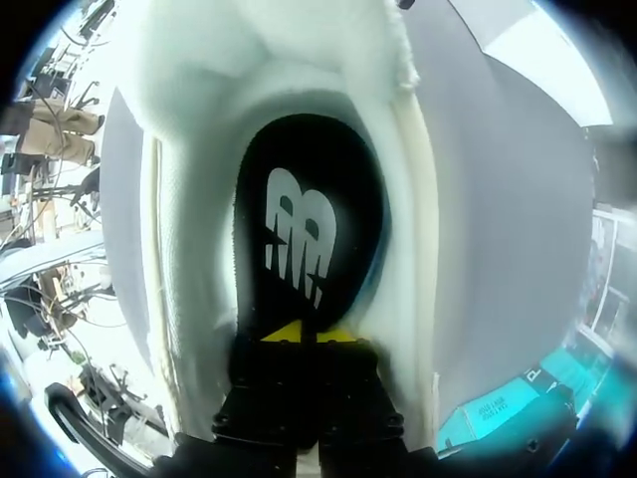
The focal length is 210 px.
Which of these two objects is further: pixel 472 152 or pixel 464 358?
pixel 464 358

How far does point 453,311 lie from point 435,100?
152 millimetres

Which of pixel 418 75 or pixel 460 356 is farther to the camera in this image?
pixel 460 356

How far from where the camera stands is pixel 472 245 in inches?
4.56

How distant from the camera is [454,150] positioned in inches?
4.15

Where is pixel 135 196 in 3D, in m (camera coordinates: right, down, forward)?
(-0.150, -0.038, 0.129)

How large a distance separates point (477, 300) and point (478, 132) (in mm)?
126

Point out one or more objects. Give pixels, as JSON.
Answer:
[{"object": "insole", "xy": [308, 200]}]

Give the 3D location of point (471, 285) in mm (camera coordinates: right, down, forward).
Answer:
(118, 33, 121)

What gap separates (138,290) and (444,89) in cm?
30.6

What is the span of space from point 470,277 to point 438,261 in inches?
1.38

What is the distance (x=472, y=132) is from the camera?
101mm

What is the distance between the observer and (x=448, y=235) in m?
0.12

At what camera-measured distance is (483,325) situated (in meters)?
0.13

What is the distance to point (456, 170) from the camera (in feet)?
0.35

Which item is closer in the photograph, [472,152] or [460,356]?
[472,152]

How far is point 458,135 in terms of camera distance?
0.10 metres

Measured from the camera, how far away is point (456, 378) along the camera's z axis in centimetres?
13.9
